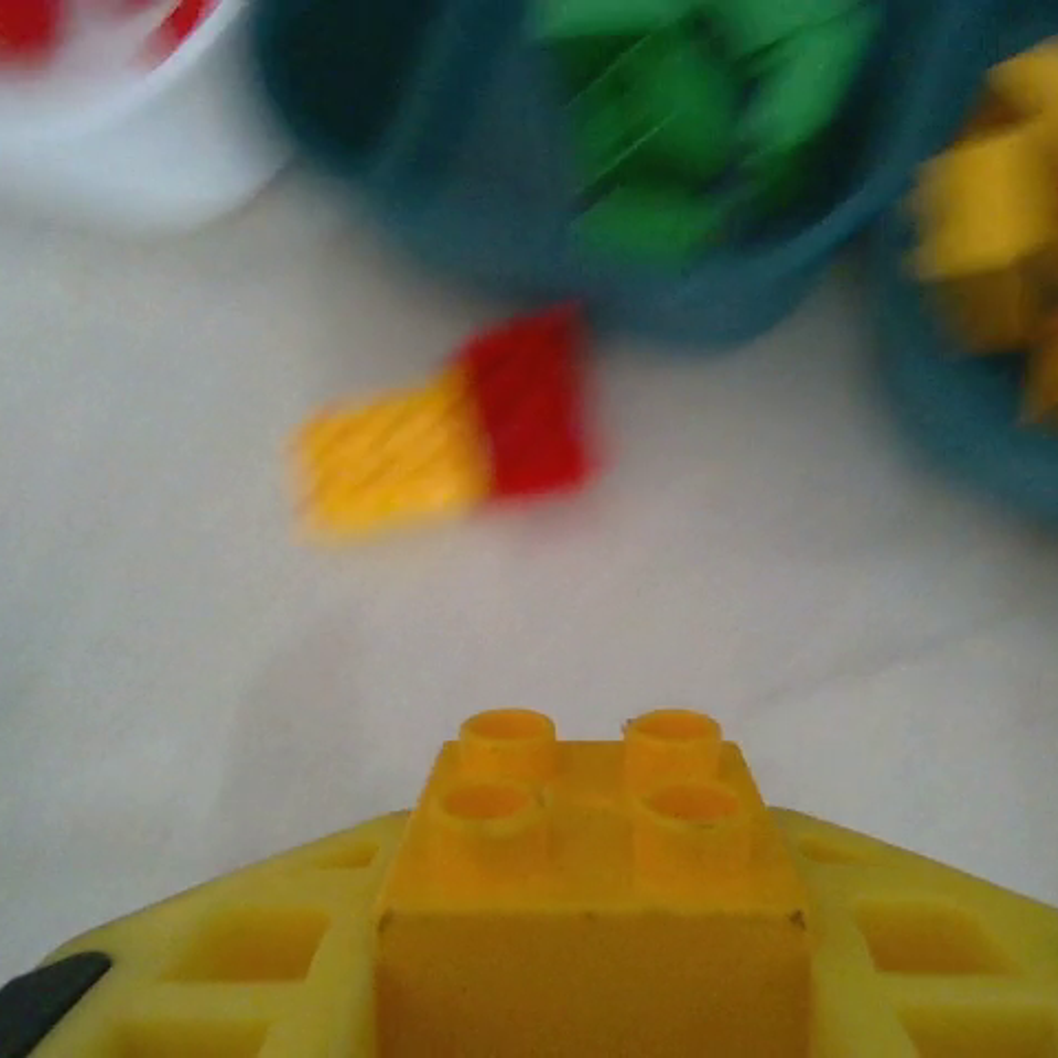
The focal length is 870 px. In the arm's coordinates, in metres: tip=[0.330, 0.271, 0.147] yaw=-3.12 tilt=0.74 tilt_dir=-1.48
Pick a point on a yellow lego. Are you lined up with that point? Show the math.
Yellow lego: at (589, 827)
Where the gripper would land, going straight down: (587, 858)
Gap right in the picture ≈ 0.001 m
Gap up in the picture ≈ 0.005 m
Picture right, in the arm's axes = (cos(yaw), sin(yaw)) = (cos(-3.12), sin(-3.12)) = (-1.000, -0.022)
Picture up, in the arm's axes = (-sin(yaw), cos(yaw)) = (0.022, -1.000)
Move = gap right × picture right + gap up × picture up = 0.001 × (-1.000, -0.022) + 0.005 × (0.022, -1.000) = (-0.001, -0.005) m
Target = tip + move = (0.330, 0.271) + (-0.001, -0.005) = (0.329, 0.266) m
Length of the move = √((-0.001)² + (-0.005)²) = 0.005 m
Lined up (within 0.02 m)? 0.005 < 0.02, so yes
